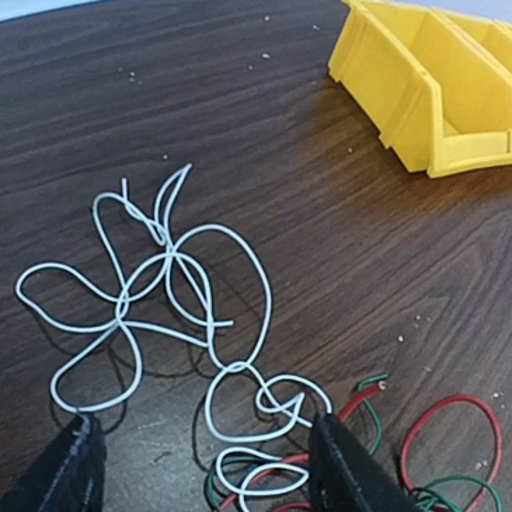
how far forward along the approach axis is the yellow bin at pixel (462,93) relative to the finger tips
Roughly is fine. 34 centimeters
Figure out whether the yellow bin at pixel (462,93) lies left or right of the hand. right
